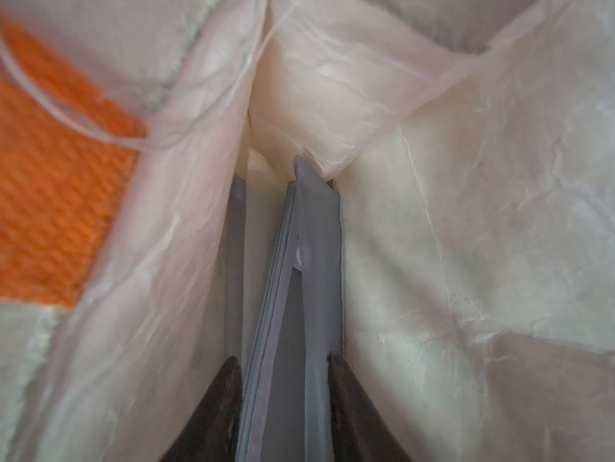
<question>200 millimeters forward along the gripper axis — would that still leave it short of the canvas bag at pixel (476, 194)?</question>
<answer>No.</answer>
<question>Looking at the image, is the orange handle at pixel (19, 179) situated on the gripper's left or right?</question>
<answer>Left.</answer>
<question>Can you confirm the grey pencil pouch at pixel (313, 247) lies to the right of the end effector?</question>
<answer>Yes.</answer>
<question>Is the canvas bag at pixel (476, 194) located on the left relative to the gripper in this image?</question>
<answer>No.</answer>
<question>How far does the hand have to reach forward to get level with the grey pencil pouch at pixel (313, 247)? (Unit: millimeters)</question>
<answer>Approximately 107 millimeters.</answer>
